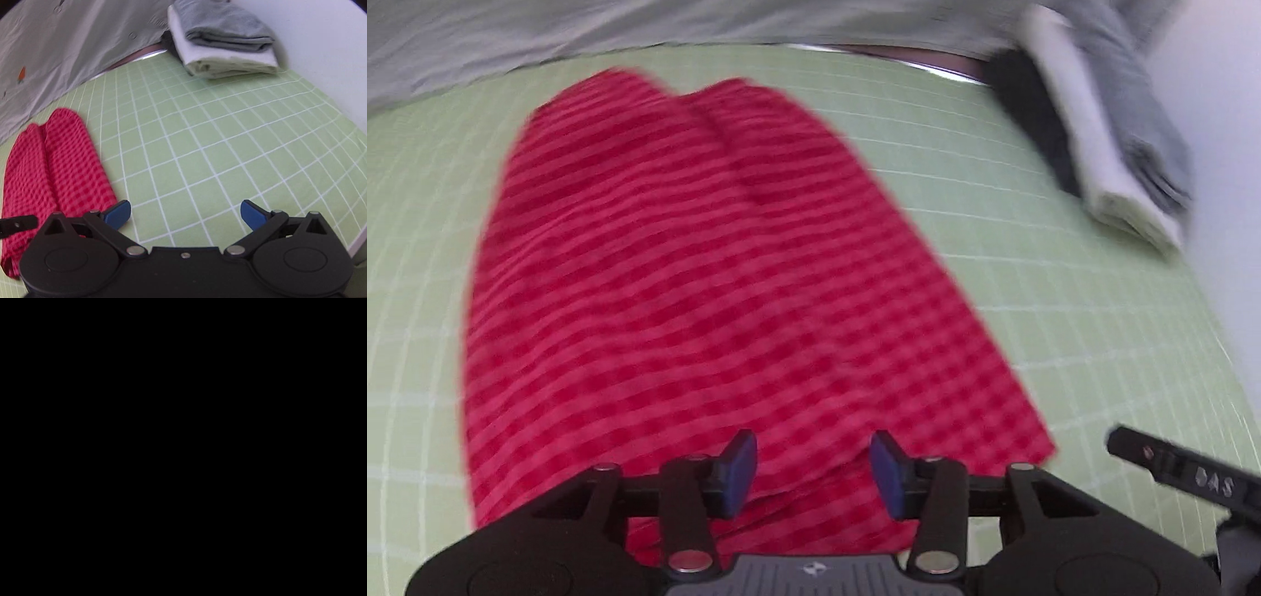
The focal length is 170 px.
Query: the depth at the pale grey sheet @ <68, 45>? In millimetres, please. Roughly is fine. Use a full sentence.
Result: The camera is separated from the pale grey sheet @ <68, 45> by 361 mm.
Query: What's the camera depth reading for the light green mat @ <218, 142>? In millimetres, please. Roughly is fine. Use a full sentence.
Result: From the viewpoint of this photo, the light green mat @ <218, 142> is 241 mm away.
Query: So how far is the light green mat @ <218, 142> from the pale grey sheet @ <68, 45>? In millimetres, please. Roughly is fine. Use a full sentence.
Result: The distance of the light green mat @ <218, 142> from the pale grey sheet @ <68, 45> is about 554 mm.
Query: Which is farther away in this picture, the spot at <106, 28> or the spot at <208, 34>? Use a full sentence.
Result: Comparing the spot at <106, 28> with the spot at <208, 34>, the object at greater depth is the spot at <106, 28>.
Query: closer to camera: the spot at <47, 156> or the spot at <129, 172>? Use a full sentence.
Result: Between the spot at <47, 156> and the spot at <129, 172>, the one closer to the camera is the spot at <129, 172>.
